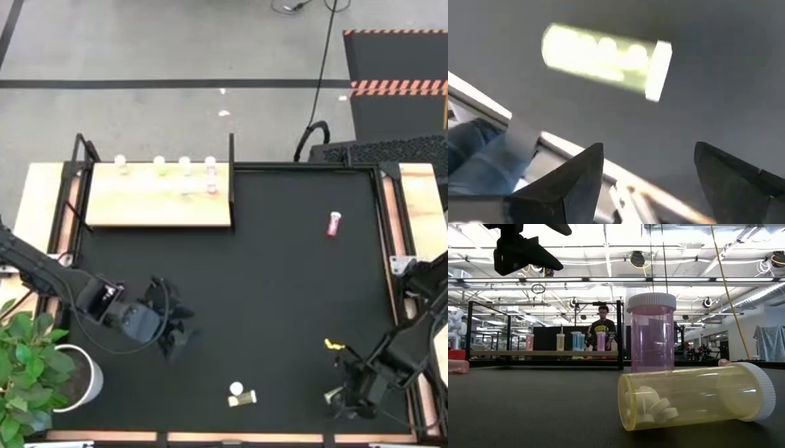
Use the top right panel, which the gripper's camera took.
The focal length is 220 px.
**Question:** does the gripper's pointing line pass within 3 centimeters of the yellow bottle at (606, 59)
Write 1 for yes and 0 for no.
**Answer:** 0

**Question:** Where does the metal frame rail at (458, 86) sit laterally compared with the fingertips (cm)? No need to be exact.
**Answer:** Left: 14 centimeters.

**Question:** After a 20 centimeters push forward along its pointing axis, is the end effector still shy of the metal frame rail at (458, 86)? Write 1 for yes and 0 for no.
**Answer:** 0

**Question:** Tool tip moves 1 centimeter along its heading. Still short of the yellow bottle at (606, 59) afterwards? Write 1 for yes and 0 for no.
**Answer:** 1

